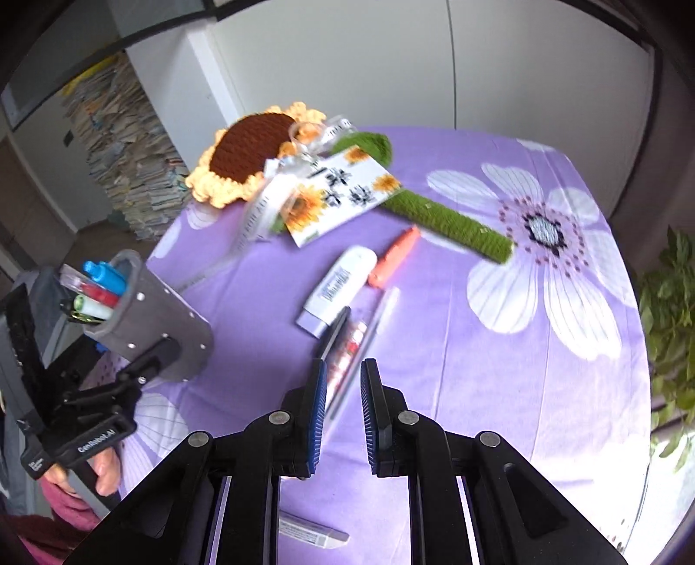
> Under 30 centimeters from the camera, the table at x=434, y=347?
Yes.
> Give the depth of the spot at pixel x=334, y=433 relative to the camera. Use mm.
Depth: 154 millimeters.
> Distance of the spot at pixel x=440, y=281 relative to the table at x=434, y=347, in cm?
roughly 5.5 centimeters
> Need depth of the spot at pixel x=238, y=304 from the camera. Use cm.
Depth: 22.4 centimeters.
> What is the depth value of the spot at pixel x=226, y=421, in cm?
The depth is 16.9 centimeters.
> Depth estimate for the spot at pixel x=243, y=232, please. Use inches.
The spot at pixel x=243, y=232 sits about 9.4 inches away.
